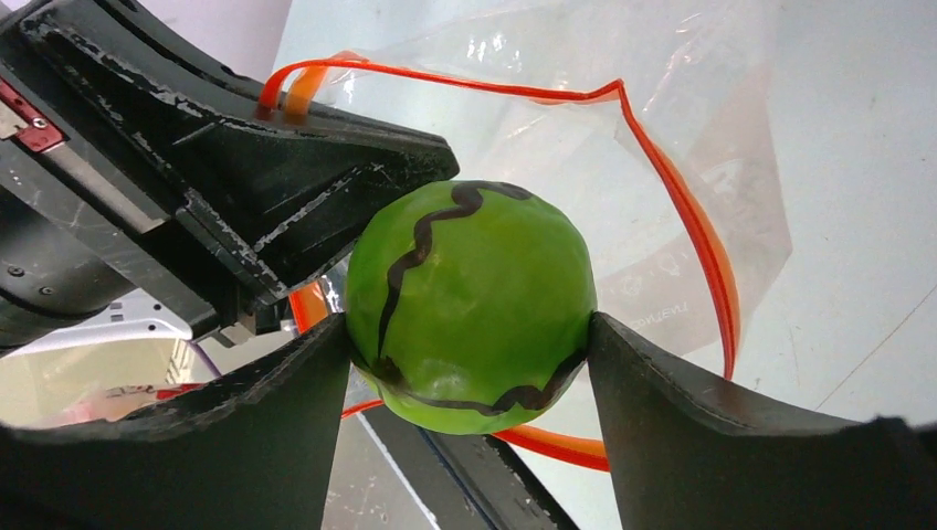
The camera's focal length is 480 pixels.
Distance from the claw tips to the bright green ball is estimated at 31 millimeters.
